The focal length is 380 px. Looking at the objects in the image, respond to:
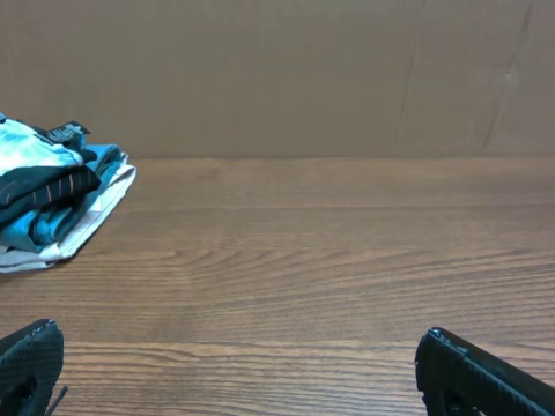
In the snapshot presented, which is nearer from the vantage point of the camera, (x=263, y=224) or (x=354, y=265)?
(x=354, y=265)

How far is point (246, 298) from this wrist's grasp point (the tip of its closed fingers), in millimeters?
253

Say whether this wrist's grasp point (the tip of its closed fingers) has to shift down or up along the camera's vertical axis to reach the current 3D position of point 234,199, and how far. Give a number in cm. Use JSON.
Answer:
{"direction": "up", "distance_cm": 4.5}

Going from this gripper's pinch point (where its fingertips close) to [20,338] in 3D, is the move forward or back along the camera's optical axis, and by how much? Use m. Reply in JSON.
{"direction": "back", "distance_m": 0.020}

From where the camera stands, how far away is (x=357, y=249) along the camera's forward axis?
412 mm

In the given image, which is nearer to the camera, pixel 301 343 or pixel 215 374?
pixel 215 374

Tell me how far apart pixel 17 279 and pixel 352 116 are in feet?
1.614

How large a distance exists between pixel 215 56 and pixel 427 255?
0.385 metres

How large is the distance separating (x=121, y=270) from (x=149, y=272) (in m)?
0.029

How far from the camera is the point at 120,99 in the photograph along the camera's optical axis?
0.558 m

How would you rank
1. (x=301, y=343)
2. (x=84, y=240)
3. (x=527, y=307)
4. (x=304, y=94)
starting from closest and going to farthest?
1. (x=301, y=343)
2. (x=527, y=307)
3. (x=84, y=240)
4. (x=304, y=94)

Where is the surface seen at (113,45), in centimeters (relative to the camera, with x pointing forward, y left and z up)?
(51.8, 23.5, 23.4)

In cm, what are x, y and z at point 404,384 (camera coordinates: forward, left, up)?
(27.5, -8.9, -12.6)

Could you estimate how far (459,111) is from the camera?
59.8cm

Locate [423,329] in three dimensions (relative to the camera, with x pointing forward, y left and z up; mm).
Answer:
(319, -119, -100)

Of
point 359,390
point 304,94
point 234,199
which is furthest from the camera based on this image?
point 304,94

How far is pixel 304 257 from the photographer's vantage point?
0.397 m

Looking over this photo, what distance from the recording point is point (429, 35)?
539mm

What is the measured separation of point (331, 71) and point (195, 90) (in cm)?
20.1

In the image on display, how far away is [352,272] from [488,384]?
0.308 meters

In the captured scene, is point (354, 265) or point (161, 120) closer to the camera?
point (354, 265)

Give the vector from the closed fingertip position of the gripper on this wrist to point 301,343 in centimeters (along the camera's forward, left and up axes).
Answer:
(20.7, -2.8, -7.4)

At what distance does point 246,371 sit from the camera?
0.277m

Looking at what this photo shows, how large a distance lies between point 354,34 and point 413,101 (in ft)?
0.449

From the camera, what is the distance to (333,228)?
0.444 m

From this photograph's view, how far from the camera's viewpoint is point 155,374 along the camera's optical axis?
0.884 feet

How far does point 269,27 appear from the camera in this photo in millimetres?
519
